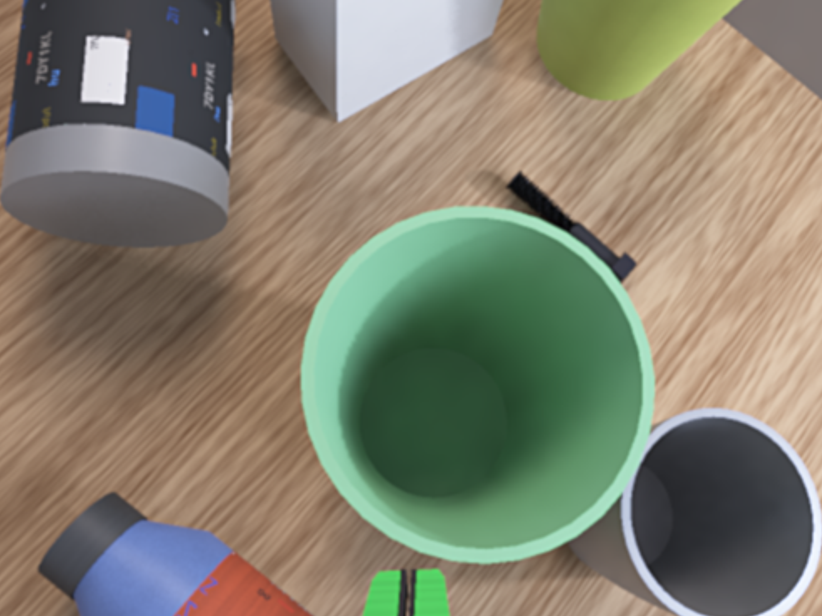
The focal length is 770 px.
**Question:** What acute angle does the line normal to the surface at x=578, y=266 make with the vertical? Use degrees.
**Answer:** 82

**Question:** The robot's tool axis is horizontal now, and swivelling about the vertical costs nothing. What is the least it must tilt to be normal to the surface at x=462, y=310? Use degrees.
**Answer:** 7

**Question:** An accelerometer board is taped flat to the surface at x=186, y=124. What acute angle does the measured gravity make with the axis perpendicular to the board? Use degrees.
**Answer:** 46

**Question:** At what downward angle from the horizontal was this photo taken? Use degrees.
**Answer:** 75

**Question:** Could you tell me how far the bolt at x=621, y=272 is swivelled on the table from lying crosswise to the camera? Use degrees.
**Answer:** 43

